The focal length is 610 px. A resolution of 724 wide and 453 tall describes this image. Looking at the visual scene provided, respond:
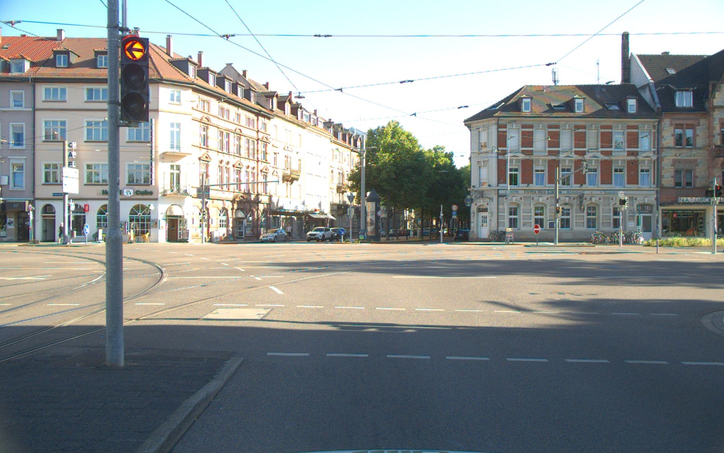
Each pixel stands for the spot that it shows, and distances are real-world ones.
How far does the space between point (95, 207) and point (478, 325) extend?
2170 inches

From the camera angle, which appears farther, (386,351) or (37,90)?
(37,90)

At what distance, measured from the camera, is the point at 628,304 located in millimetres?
11834

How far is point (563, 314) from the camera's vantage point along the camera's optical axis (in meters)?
10.5

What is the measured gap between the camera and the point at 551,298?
40.8 ft

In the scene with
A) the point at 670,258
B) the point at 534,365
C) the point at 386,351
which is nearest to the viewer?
the point at 534,365

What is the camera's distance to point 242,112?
69687 mm

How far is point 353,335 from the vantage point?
8.26m

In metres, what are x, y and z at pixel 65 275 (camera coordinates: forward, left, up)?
(16.89, 8.11, -1.27)

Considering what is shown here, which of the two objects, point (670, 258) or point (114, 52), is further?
point (670, 258)

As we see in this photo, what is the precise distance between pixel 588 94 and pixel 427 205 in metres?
25.2

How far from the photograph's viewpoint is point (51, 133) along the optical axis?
2254 inches

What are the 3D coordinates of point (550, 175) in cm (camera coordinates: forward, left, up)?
(5774, -1779, 461)

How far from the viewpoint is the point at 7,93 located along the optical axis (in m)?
57.1

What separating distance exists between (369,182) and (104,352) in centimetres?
6273

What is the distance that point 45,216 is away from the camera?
5770cm

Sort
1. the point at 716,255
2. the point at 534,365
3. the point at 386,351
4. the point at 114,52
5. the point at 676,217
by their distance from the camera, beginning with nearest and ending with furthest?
the point at 114,52 < the point at 534,365 < the point at 386,351 < the point at 716,255 < the point at 676,217

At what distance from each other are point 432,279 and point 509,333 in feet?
25.2

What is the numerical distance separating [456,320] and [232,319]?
11.2 feet

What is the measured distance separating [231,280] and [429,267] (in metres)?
7.20

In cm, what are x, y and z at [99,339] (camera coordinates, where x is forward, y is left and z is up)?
(759, 322, -132)

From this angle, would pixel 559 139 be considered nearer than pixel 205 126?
Yes

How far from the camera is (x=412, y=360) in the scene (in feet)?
22.6
